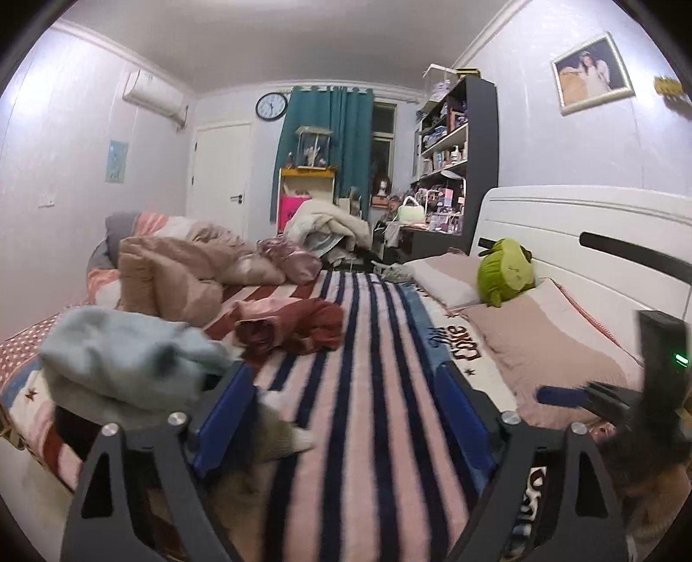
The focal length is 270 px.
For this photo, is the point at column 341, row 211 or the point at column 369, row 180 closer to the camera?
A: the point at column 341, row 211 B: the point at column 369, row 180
A
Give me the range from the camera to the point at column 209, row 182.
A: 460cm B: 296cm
B
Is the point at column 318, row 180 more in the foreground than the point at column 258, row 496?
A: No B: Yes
A
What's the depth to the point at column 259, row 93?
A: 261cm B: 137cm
A
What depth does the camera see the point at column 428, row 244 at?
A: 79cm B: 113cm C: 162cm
C
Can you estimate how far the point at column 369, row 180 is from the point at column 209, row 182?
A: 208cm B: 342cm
A
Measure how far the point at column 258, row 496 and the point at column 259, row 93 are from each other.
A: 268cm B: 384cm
B
